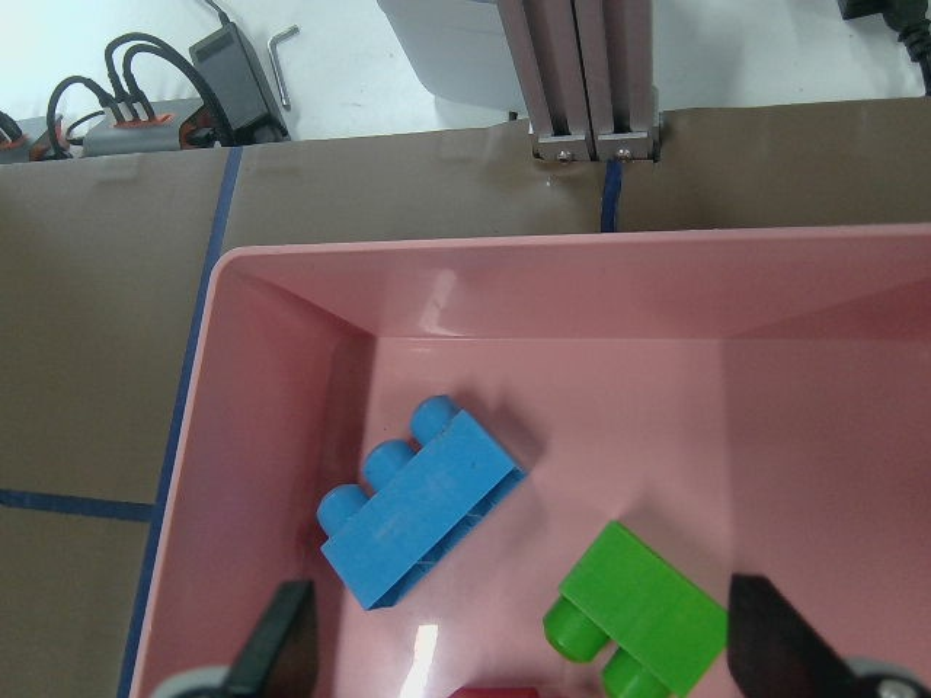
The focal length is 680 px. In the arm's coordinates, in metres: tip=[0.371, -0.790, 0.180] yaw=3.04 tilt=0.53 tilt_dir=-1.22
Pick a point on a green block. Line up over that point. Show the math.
Green block: at (640, 611)
Spot straight below the gripper: (579, 597)
Error right in the image ≈ 0.024 m
Error up in the image ≈ -0.007 m
Image right, in the arm's axes = (cos(yaw), sin(yaw)) = (cos(3.04), sin(3.04)) = (-0.995, 0.101)
Image up, in the arm's axes = (-sin(yaw), cos(yaw)) = (-0.101, -0.995)
Move = error right × image right + error up × image up = 0.024 × (-0.995, 0.101) + (-0.007) × (-0.101, -0.995) = (-0.023, 0.009) m
New position = tip + move = (0.371, -0.790) + (-0.023, 0.009) = (0.348, -0.781) m
Distance to move = √((-0.023)² + 0.009²) = 0.025 m
Lined up already (within 0.02 m)? 0.025 ≥ 0.02, so no
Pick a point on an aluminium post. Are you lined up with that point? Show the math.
Aluminium post: at (591, 71)
Spot straight below the gripper: (579, 597)
Error right in the image ≈ 0.028 m
Error up in the image ≈ 0.223 m
Image right, in the arm's axes = (cos(yaw), sin(yaw)) = (cos(3.04), sin(3.04)) = (-0.995, 0.101)
Image up, in the arm's axes = (-sin(yaw), cos(yaw)) = (-0.101, -0.995)
Move = error right × image right + error up × image up = 0.028 × (-0.995, 0.101) + 0.223 × (-0.101, -0.995) = (-0.050, -0.219) m
New position = tip + move = (0.371, -0.790) + (-0.050, -0.219) = (0.321, -1.009) m
Distance to move = √((-0.050)² + (-0.219)²) = 0.225 m
Lined up (within 0.02 m)? 0.225 ≥ 0.02, so no
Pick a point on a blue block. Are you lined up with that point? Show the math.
Blue block: at (422, 502)
Spot straight below the gripper: (579, 597)
Error right in the image ≈ -0.069 m
Error up in the image ≈ 0.041 m
Image right, in the arm's axes = (cos(yaw), sin(yaw)) = (cos(3.04), sin(3.04)) = (-0.995, 0.101)
Image up, in the arm's axes = (-sin(yaw), cos(yaw)) = (-0.101, -0.995)
Move = error right × image right + error up × image up = -0.069 × (-0.995, 0.101) + 0.041 × (-0.101, -0.995) = (0.065, -0.048) m
New position = tip + move = (0.371, -0.790) + (0.065, -0.048) = (0.436, -0.838) m
Distance to move = √(0.065² + (-0.048)²) = 0.081 m
Lined up (within 0.02 m)? 0.081 ≥ 0.02, so no
